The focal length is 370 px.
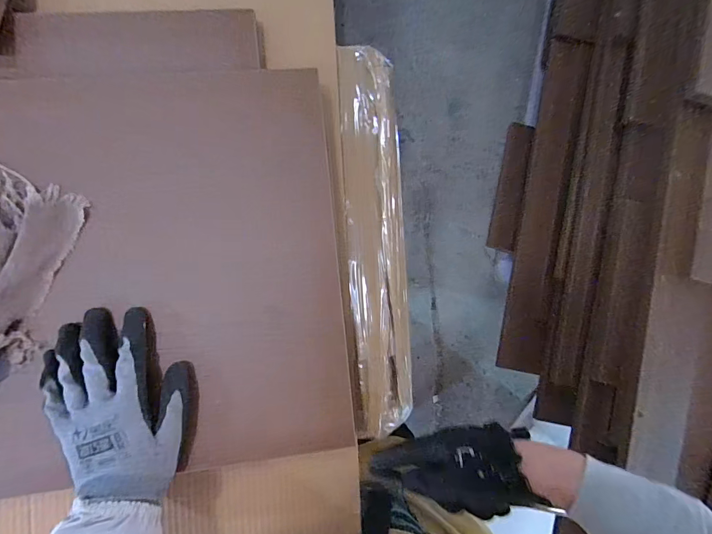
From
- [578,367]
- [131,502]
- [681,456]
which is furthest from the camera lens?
[578,367]

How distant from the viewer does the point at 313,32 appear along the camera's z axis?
0.420 m

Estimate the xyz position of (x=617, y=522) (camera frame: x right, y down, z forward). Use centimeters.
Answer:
(19.4, 19.0, 27.6)

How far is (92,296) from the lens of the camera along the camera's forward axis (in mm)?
347

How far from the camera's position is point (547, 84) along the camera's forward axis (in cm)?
84.0

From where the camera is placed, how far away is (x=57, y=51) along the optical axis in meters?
0.375

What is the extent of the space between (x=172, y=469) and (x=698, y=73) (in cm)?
74.9

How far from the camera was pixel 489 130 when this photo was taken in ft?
4.000

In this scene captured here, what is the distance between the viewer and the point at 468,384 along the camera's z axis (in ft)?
4.031

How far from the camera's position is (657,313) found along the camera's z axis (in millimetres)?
479

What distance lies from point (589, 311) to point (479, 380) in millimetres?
702

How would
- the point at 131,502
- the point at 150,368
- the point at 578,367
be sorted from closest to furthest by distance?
1. the point at 131,502
2. the point at 150,368
3. the point at 578,367

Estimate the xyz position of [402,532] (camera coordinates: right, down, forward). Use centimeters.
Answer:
(5.4, 30.8, 43.1)

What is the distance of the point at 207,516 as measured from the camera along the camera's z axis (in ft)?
1.249

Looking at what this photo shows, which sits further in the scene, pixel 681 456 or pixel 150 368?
pixel 681 456

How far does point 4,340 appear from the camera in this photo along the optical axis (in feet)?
1.070

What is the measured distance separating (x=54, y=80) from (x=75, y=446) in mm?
344

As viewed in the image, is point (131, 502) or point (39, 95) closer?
point (131, 502)

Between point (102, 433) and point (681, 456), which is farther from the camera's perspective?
point (681, 456)

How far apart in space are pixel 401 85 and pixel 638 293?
1.059 m

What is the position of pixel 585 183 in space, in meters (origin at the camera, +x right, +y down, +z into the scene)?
(0.411, -0.149, 0.666)

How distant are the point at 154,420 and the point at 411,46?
52.01 inches

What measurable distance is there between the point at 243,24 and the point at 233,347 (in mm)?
341
